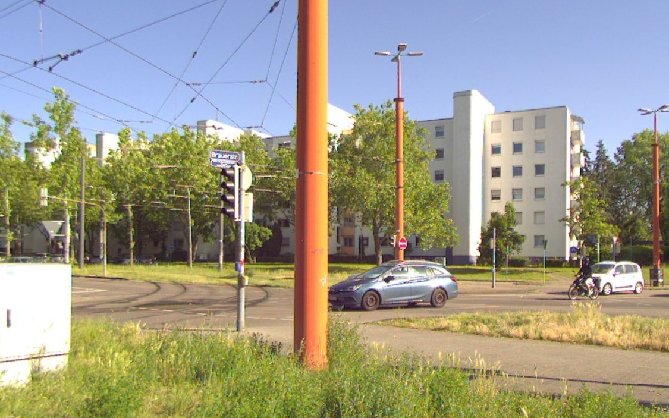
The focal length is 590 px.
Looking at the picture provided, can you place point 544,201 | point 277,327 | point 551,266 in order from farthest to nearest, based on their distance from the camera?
point 544,201 > point 551,266 > point 277,327

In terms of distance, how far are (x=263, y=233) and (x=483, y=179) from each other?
28908mm

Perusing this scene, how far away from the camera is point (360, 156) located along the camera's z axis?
55.8 m

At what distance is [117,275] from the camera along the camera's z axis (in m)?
38.8

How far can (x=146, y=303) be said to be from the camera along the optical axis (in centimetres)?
1971

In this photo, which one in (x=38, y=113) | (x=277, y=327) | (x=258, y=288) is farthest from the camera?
(x=38, y=113)

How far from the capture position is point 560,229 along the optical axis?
226ft

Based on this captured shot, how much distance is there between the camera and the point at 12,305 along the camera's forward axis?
681 centimetres

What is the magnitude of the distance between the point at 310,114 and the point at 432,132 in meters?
71.7

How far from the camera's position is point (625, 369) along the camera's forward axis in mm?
7800

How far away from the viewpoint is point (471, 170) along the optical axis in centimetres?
7095

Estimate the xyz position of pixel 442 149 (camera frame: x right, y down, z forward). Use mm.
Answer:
(14152, -7365, 76747)

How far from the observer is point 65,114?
4629 cm

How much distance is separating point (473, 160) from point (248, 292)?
50711 mm

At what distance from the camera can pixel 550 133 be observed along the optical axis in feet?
231

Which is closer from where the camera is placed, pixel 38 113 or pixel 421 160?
pixel 38 113

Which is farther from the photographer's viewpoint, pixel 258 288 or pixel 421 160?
pixel 421 160

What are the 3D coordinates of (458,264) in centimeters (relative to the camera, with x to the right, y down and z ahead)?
(1329, 575, 6216)

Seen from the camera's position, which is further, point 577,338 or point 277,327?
point 277,327

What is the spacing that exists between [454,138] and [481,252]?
17.0 m

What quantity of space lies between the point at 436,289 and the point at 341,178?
40182mm

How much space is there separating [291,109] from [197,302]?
14438 millimetres

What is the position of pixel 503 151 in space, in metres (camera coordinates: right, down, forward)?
(20.97, -6.80, 72.93)
